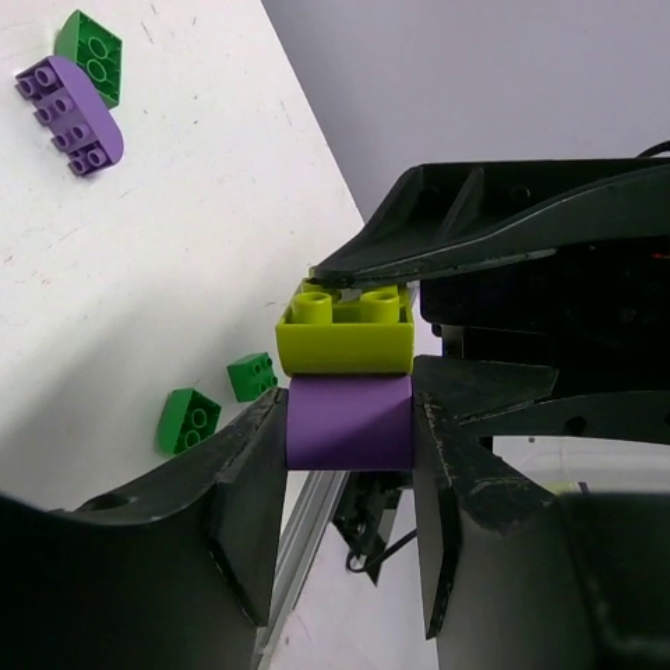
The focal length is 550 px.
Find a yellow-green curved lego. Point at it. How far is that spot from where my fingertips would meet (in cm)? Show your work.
Where the fingertips would meet: at (350, 402), depth ≈ 14.9 cm
Yellow-green curved lego: at (327, 334), depth ≈ 13.4 cm
Forward = object depth − fingertip depth = 13.4 − 14.9 = -1.5 cm
Right of the fingertips ≈ -0.5 cm
Down from the fingertips ≈ -1.8 cm
Distance = √(forward² + right² + down²) = √((-1.5)² + (-0.5)² + (-1.8)²) = 2.4 cm
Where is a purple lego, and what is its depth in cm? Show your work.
Position in the image: (60, 90)
Edge pixels: (51, 129), (100, 97)
Apparent size = √((100 − 51)² + (129 − 97)²) = 59 px
Physical size ≈ 3.6 cm
Depth = focal length × physical size / apparent size = 550 × 3.6 / 59 = 33.6 cm
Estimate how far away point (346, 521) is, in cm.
54.8
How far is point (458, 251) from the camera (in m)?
0.148
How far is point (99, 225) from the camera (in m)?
0.350
